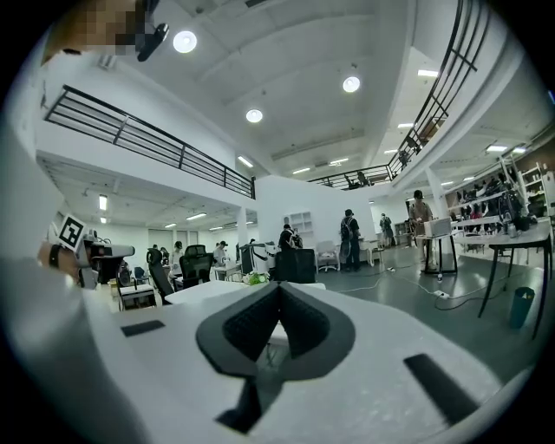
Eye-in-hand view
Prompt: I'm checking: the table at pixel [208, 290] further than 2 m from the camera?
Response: no

